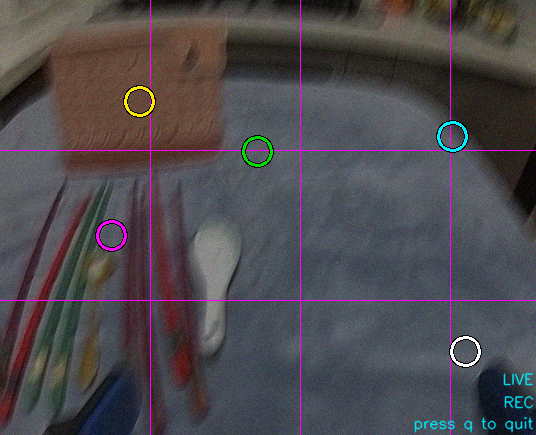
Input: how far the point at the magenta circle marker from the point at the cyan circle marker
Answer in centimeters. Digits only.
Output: 47.5
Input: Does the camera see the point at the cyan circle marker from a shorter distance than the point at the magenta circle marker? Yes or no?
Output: no
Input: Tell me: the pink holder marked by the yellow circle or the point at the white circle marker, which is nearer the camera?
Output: point at the white circle marker
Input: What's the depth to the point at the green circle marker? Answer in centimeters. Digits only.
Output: 47.3
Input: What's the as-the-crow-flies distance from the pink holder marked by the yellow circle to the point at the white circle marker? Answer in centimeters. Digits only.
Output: 38.1
